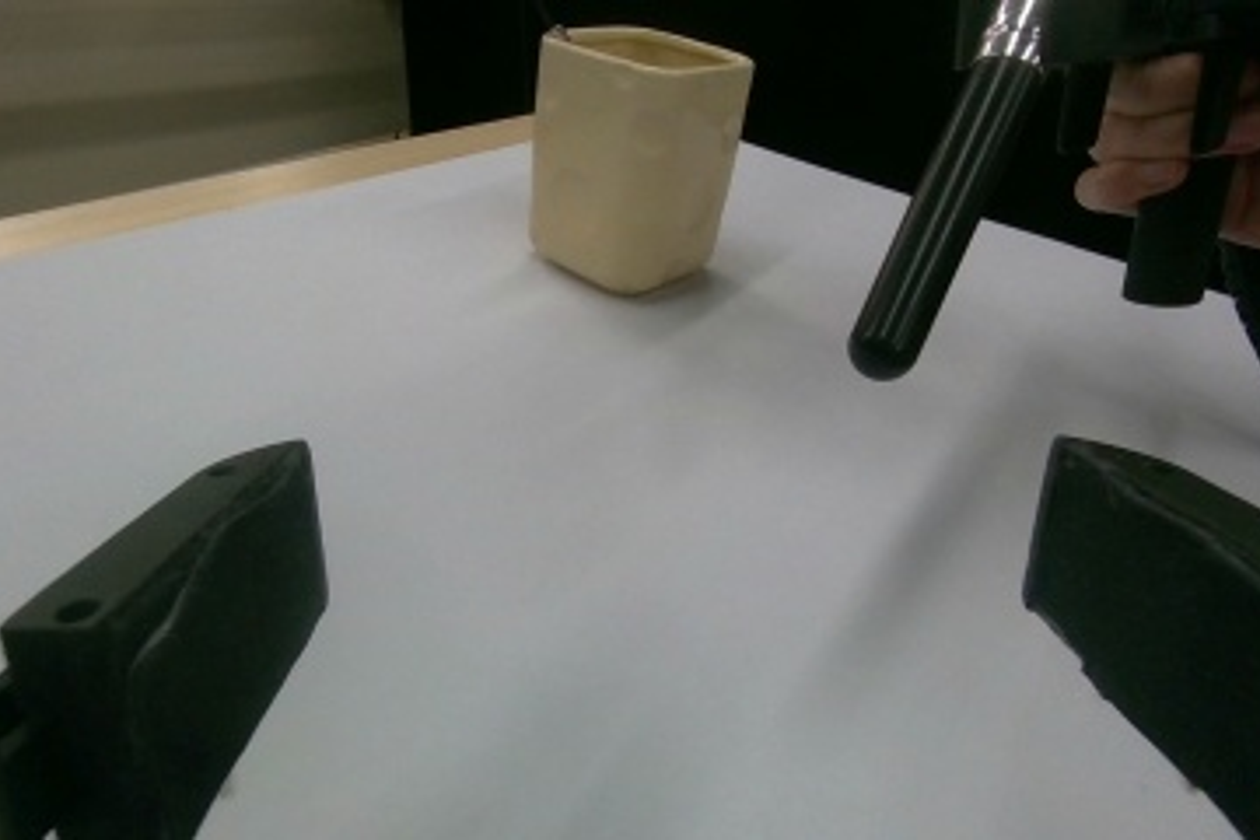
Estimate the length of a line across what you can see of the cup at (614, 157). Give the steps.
Physical span ≈ 9.7 cm
Edge pixels: (533, 141), (728, 180)
Span in the image = √((728 - 533)² + (180 - 141)²) = 199 px
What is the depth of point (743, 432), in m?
0.301
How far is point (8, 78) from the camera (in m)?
1.170
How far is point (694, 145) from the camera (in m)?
0.343
